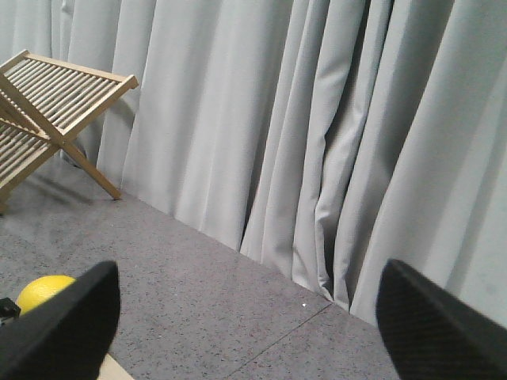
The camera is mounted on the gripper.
In the wrist view, the vertical jog that puts the tool tip in line with the yellow lemon is 6.1 in down.
Depth-wise, along the approach, the yellow lemon lies in front of the fingers by 8.6 in.
To grasp the yellow lemon, the jaws have to slide left.
